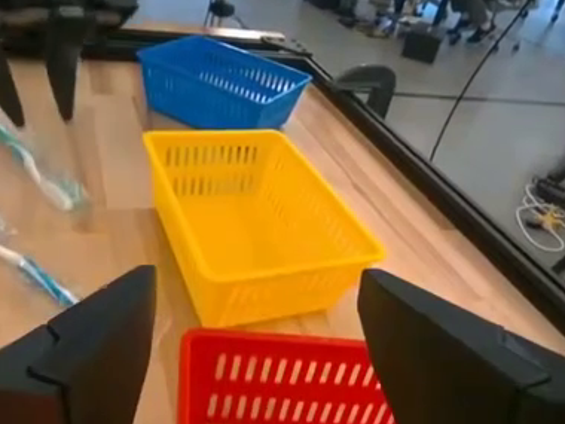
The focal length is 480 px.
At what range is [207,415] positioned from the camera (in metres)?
0.227

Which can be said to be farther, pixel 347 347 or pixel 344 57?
pixel 344 57

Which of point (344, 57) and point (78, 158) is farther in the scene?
point (344, 57)

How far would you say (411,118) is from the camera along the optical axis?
2946mm

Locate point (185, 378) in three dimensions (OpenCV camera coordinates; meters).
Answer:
(-0.039, 0.065, 0.187)

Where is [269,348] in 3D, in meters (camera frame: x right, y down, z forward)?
(-0.006, 0.061, 0.217)

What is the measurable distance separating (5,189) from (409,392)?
13.32 inches

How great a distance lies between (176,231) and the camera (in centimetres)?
28.7

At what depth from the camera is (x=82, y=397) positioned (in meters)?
0.062

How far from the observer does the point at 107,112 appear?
46.7 cm

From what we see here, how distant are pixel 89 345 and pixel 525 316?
0.365 meters

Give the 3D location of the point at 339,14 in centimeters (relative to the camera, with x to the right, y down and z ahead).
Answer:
(52.5, -185.9, 459.0)

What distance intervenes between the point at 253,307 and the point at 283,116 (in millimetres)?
275

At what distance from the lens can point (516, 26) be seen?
4468mm

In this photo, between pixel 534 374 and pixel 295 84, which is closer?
pixel 534 374

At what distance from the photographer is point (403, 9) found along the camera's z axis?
4287mm

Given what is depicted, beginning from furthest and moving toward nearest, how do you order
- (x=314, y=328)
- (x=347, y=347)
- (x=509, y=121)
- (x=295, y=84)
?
(x=509, y=121) > (x=295, y=84) > (x=314, y=328) > (x=347, y=347)

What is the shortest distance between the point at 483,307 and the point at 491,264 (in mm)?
59

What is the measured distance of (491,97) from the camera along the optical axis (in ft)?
11.692

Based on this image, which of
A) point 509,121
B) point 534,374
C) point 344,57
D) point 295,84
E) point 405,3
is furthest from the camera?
point 405,3

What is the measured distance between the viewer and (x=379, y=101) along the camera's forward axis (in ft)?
2.122

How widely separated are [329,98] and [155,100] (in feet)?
0.788

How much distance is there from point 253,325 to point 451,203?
0.245 metres
